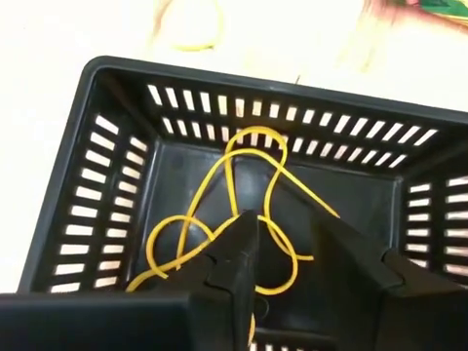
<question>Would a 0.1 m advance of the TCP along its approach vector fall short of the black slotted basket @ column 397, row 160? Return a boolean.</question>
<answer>False</answer>
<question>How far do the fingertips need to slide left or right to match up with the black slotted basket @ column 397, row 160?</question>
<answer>Should be 0.053 m right.</answer>
